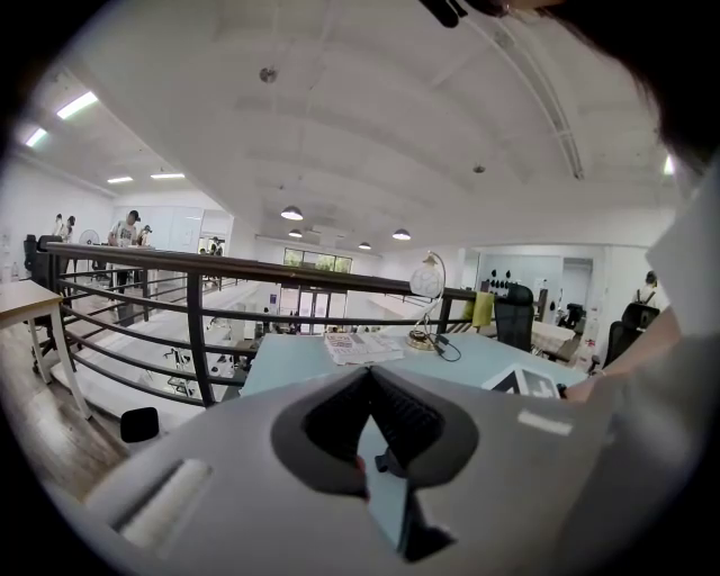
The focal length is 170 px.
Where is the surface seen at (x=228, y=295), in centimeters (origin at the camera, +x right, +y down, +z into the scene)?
(-342.9, 26.1, 372.5)

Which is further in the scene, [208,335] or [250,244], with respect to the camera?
[250,244]

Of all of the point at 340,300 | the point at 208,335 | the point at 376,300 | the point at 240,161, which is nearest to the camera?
the point at 240,161

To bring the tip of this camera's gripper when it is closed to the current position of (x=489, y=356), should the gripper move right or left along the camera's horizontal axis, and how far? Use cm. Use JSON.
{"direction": "right", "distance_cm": 56.3}

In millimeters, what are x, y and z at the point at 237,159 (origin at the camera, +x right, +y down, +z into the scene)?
(-2794, -2859, 2783)

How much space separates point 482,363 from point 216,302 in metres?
4.316

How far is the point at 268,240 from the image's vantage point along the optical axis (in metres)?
6.241

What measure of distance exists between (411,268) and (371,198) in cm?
307.3

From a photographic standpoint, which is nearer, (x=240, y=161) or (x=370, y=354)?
(x=370, y=354)

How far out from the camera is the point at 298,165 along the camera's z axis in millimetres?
3492

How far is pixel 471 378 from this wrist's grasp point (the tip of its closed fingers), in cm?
53.3

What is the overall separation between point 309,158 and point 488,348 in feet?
14.764

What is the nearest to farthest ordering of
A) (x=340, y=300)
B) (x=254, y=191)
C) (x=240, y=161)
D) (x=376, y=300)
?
(x=240, y=161) → (x=254, y=191) → (x=376, y=300) → (x=340, y=300)

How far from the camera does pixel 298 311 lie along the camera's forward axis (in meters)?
7.570

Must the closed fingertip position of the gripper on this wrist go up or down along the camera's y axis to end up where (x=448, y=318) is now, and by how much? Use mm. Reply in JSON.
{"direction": "down", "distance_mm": 179}

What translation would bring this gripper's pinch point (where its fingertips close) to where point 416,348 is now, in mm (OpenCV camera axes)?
(221, 208, 548)

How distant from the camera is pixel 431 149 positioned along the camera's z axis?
2.629m

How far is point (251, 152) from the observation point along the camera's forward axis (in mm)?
2841

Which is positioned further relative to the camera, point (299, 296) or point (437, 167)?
point (299, 296)

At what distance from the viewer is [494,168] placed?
253.5cm

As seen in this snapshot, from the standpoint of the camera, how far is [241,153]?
2.727 metres

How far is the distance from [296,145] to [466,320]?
4.217 m

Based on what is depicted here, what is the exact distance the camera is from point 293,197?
4960 millimetres

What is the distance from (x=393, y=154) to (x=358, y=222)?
3.649 meters

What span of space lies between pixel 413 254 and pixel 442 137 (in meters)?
4.524

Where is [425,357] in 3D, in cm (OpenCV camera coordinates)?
(23.8, 26.8, 57.8)

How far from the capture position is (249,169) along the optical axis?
3.354 metres
